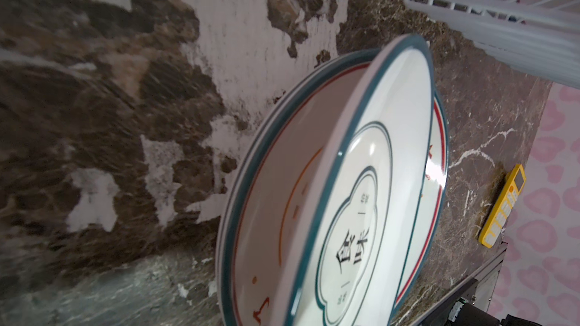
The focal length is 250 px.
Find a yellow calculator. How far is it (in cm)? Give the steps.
Location: (502, 207)
Opposite edges: (484, 245), (522, 166)
Apparent size = √((522 − 484)² + (245 − 166)²) = 88 px
Actual size ≈ 14.5 cm
Distance = focal length × actual size / apparent size = 250 × 14.5 / 88 = 41.2 cm
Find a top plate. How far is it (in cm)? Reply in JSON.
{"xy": [369, 207], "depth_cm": 13.3}
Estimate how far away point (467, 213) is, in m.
0.372
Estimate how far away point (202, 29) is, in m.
0.102
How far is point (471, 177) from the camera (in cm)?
34.2
